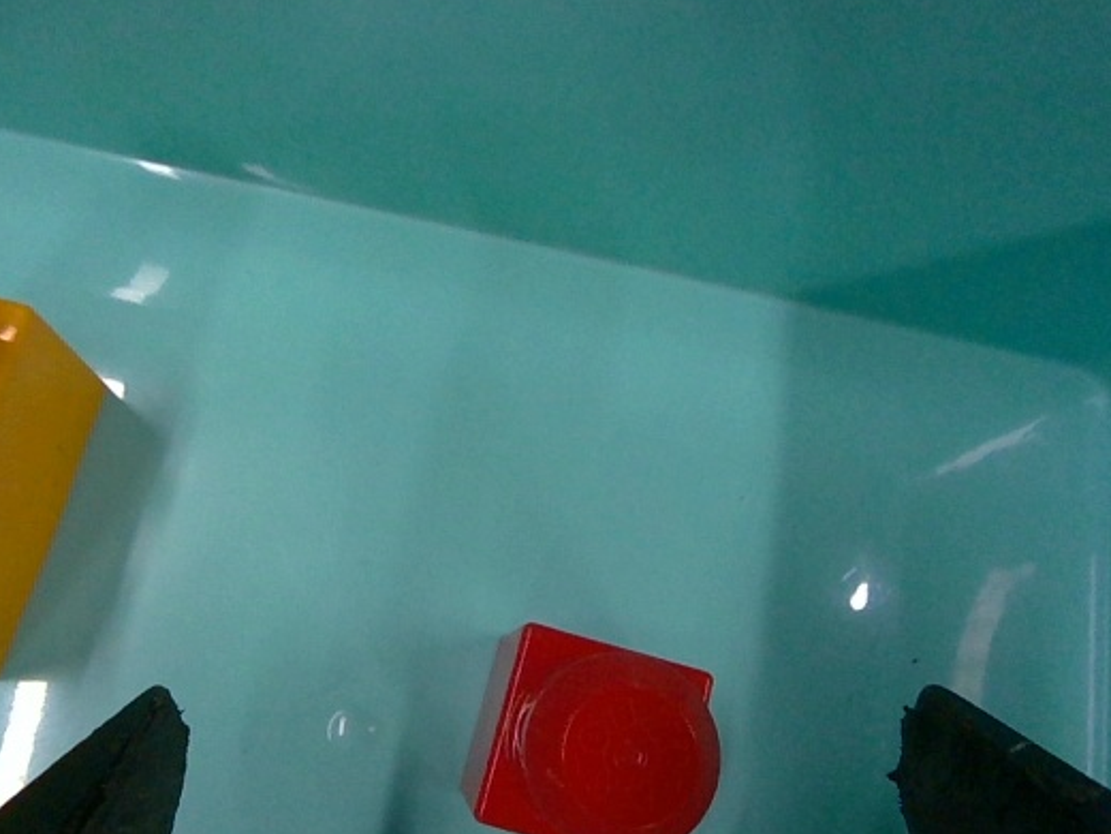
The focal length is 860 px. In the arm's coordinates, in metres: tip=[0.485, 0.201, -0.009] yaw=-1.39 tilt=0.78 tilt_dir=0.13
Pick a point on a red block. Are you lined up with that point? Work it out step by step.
Red block: pixel (601, 747)
Where the gripper would land if lowered vertically: (511, 698)
Gap right in the picture ≈ 0.011 m
Gap up in the picture ≈ -0.006 m
Picture right, in the arm's axes = (cos(yaw), sin(yaw)) = (cos(-1.39), sin(-1.39)) = (0.180, -0.984)
Picture up, in the arm's axes = (-sin(yaw), cos(yaw)) = (0.984, 0.180)
Move = gap right · picture right + gap up · picture up = 0.011 · (0.180, -0.984) + (-0.006) · (0.984, 0.180) = (-0.004, -0.012) m
New position = tip + move = (0.485, 0.201) + (-0.004, -0.012) = (0.481, 0.189) m
Length of the move = √((-0.004)² + (-0.012)²) = 0.013 m
Lined up (within 0.02 m)? 0.013 < 0.02, so yes
